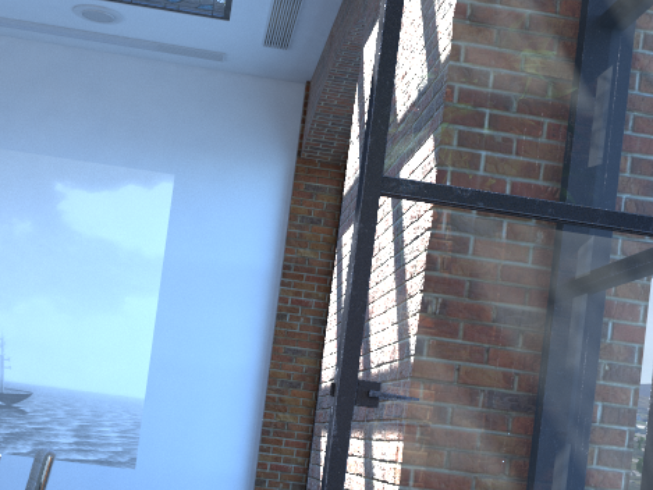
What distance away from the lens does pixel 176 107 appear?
1001cm

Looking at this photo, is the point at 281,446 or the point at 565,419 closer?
the point at 565,419

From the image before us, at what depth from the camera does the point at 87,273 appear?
973 centimetres

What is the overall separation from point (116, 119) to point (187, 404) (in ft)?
7.66

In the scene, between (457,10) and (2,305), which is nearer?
(457,10)

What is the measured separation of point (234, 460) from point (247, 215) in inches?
77.2

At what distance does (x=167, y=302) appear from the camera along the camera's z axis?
9.78 metres

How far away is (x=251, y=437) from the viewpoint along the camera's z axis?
382 inches

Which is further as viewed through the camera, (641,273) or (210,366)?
(210,366)

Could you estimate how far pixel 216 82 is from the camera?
1008 centimetres

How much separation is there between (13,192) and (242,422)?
255 centimetres

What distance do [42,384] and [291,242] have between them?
7.38 feet

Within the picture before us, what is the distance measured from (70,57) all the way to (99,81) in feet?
0.96

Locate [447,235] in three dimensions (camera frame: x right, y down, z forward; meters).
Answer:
(0.27, -0.02, 2.74)

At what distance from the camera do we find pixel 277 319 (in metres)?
9.76

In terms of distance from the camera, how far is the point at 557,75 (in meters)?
2.82

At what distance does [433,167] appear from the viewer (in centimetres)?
276

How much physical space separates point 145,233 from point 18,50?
1742 mm

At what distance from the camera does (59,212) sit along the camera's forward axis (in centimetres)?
977

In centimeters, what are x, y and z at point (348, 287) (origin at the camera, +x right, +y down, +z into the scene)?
(5, 9, 268)

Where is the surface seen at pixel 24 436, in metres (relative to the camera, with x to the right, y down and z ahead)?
(-2.35, 1.48, 9.48)
